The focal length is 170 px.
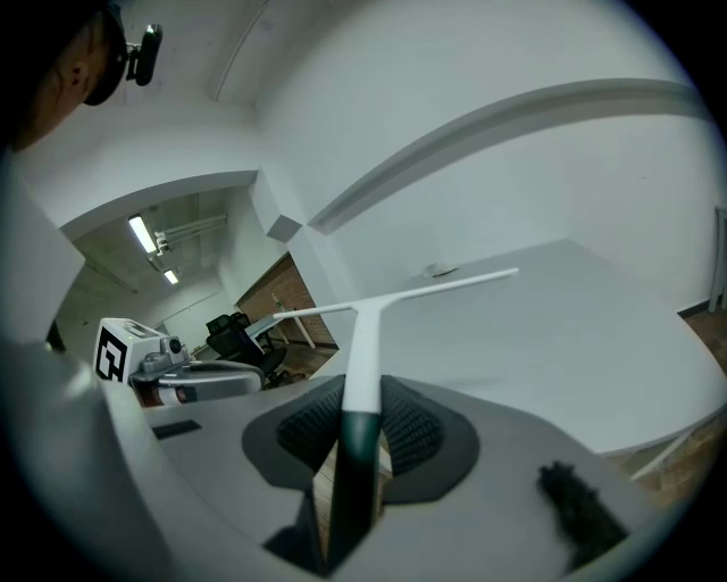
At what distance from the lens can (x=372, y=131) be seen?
769mm

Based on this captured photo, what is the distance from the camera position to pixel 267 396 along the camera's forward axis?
68mm

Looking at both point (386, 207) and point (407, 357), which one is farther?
point (386, 207)

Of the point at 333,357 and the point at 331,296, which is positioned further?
the point at 331,296

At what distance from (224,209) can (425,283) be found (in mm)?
3440

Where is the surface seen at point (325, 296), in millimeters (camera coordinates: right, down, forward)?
(-361, 66, 1557)

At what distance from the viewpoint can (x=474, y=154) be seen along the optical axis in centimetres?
66.3

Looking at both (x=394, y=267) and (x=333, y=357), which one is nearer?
(x=333, y=357)

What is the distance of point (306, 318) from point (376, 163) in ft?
6.944

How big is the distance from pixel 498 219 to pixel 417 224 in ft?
1.543

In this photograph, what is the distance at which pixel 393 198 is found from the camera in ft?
3.356

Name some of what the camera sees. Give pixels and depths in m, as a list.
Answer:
- handle [366,341]: 0.110 m

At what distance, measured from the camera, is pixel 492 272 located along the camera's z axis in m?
0.660

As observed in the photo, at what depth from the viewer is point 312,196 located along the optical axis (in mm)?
1200

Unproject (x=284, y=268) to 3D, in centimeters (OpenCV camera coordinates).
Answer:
(-106.6, -26.9, 215.3)

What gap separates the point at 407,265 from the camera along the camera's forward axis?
3.867ft

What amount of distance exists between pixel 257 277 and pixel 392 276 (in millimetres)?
2312

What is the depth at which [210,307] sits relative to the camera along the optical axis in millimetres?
4426
